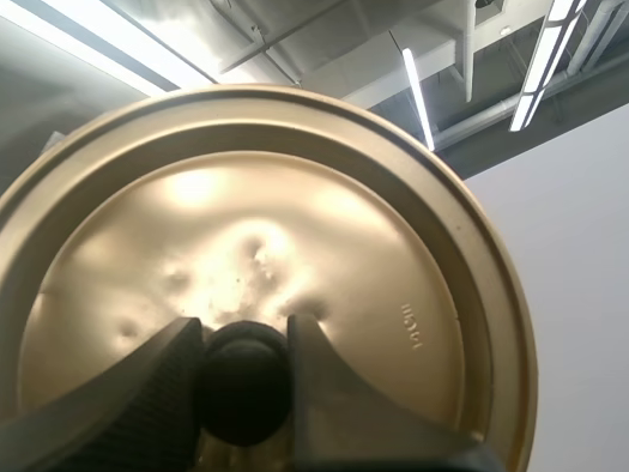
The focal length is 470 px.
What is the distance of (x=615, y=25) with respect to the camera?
3006 millimetres

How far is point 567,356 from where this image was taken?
407mm

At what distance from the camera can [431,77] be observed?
3481mm

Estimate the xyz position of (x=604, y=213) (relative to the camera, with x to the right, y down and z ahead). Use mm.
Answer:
(245, -19, 399)

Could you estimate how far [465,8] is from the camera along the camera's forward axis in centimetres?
256.7

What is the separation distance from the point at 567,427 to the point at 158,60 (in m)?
1.154

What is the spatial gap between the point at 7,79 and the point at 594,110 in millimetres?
3941

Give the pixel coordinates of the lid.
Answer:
[392, 249]

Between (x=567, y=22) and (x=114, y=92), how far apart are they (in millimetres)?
2153

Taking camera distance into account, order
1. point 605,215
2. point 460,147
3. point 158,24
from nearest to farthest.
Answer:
point 605,215 → point 158,24 → point 460,147

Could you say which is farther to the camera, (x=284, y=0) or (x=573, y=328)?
(x=284, y=0)

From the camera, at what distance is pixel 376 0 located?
6.412 ft

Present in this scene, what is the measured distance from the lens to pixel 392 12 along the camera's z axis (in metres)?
2.053

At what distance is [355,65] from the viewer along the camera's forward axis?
2772 mm

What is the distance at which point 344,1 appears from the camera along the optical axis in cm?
192.5

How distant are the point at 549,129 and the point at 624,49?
744mm

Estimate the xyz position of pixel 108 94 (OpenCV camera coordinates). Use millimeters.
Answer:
(-1009, -697, 2241)

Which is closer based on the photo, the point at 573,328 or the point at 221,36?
the point at 573,328
